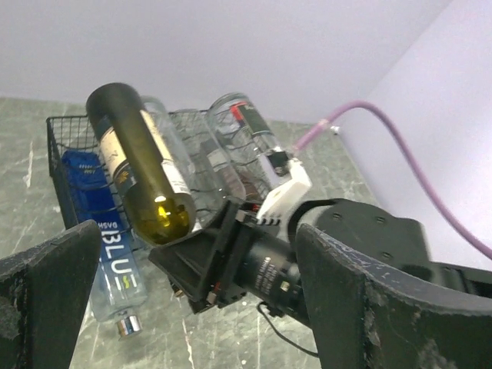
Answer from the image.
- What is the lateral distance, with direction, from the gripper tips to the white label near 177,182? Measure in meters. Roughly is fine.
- It's 0.03m left.
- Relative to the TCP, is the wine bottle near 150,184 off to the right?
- no
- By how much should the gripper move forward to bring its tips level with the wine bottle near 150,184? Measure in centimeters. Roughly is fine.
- 14cm in the pointing direction.
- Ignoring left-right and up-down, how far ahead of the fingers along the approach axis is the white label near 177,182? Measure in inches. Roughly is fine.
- 6in forward.
